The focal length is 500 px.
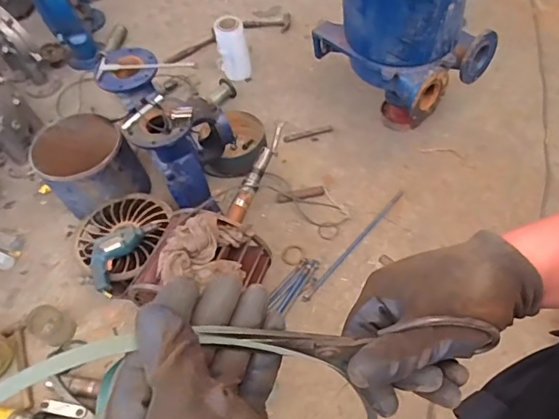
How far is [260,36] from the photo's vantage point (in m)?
2.33

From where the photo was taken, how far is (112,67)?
1630mm

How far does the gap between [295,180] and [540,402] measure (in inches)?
61.55

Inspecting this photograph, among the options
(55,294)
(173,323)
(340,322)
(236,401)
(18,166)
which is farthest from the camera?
(18,166)

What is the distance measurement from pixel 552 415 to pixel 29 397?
156.3cm

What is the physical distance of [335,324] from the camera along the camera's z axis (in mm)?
1567

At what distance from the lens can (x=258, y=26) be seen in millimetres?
2359

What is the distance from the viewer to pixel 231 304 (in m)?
0.29

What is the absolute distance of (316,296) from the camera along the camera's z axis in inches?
63.54

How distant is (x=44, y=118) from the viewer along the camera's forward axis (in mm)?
2282

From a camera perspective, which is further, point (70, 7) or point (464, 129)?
point (70, 7)

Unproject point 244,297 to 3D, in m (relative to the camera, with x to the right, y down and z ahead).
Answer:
(-0.019, 0.052, 0.294)

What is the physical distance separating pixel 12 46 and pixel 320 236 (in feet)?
4.80

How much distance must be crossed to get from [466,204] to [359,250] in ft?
1.41

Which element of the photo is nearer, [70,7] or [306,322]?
[306,322]

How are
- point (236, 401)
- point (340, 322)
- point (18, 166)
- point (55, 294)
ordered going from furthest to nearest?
point (18, 166) → point (55, 294) → point (340, 322) → point (236, 401)

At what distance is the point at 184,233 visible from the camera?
1372 mm

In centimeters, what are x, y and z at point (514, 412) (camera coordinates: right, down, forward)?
(18.1, 15.6, 35.2)

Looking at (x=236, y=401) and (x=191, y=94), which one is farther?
(x=191, y=94)

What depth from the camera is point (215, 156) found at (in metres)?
1.80

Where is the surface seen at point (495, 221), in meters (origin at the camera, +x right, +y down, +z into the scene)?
(0.783, 0.042, 1.710)

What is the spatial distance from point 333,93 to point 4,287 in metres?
1.42

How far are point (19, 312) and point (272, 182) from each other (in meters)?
0.94
